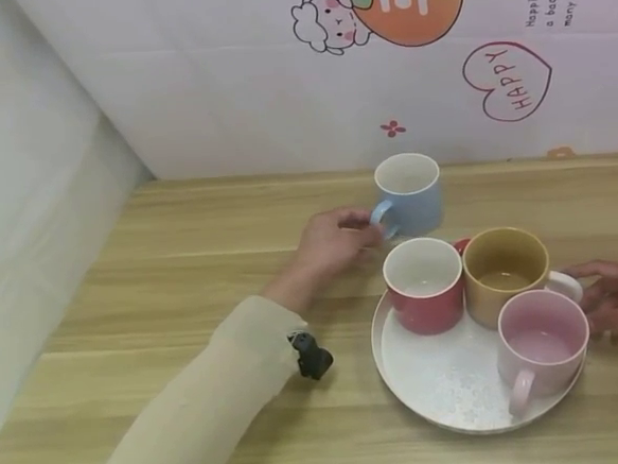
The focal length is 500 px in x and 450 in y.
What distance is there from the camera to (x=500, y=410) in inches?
18.58

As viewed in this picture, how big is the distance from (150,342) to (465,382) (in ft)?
1.19

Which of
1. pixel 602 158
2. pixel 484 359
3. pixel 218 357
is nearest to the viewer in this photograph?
pixel 218 357

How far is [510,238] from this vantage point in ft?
1.56

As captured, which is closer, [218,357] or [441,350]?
[218,357]

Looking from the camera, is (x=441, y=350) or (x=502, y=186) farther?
(x=502, y=186)

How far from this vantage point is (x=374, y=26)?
56.1 cm

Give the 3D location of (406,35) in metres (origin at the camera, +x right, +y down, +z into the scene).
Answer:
(0.109, -0.253, 0.563)

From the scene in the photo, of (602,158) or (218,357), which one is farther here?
(602,158)

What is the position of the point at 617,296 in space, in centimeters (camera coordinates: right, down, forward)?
(32.7, 8.1, 48.8)

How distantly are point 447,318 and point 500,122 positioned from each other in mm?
314

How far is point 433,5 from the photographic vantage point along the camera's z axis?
524 mm

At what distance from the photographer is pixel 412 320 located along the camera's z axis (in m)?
0.54

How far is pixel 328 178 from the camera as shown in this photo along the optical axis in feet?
2.59

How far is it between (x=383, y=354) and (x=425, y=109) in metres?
0.35

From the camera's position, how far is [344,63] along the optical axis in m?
0.61

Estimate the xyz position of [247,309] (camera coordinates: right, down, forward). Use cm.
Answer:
(-5.1, 7.7, 48.9)

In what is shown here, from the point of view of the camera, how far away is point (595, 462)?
1.412ft

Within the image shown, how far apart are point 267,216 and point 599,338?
1.525ft

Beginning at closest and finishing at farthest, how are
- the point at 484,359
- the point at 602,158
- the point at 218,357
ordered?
the point at 218,357 → the point at 484,359 → the point at 602,158

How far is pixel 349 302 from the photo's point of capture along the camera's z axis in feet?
2.02

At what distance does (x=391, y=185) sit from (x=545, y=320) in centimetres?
26.1

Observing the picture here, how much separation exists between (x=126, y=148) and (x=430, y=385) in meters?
0.59
